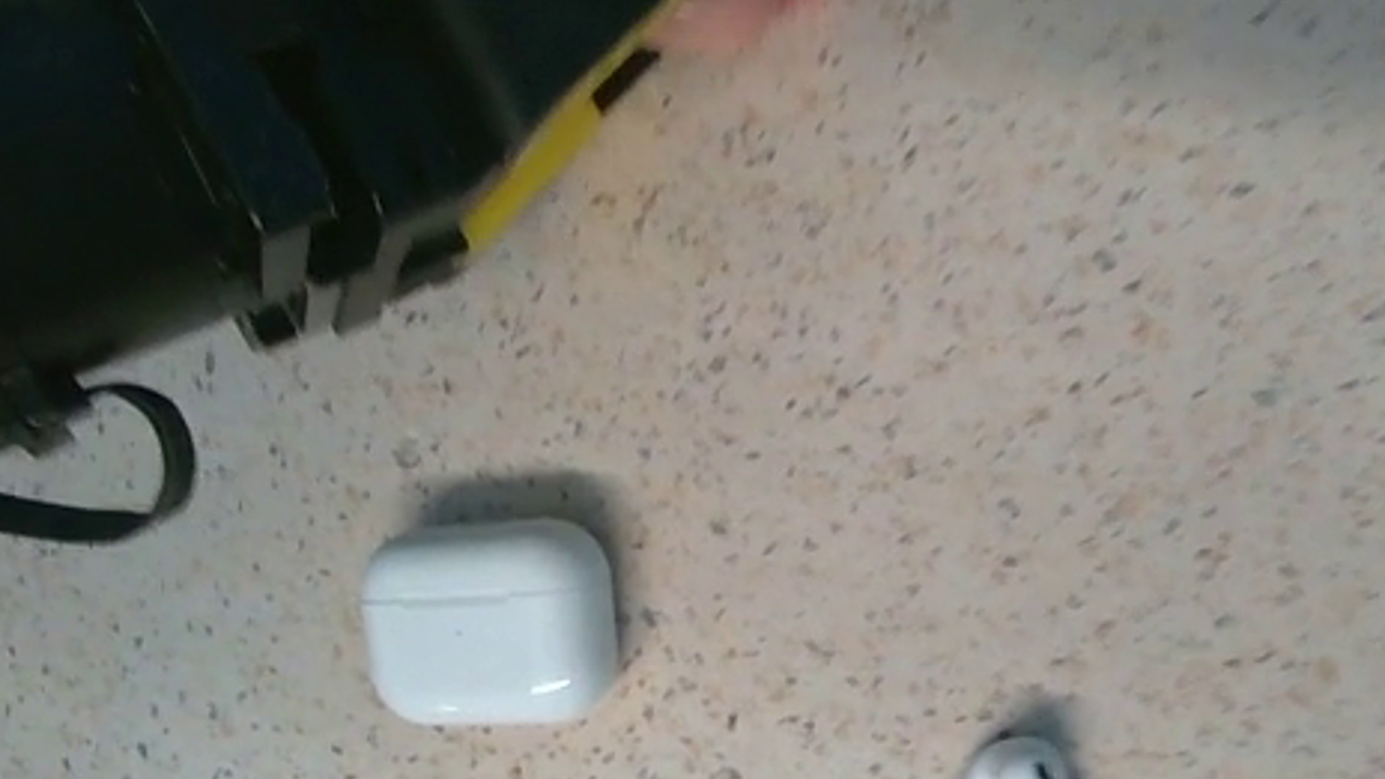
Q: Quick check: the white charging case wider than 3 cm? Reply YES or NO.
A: YES
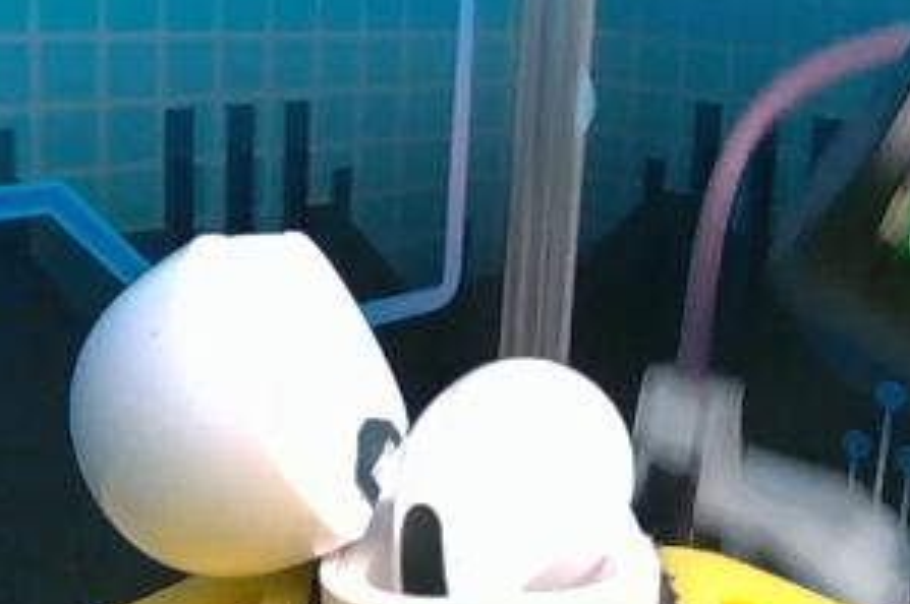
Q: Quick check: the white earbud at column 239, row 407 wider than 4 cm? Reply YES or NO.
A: NO
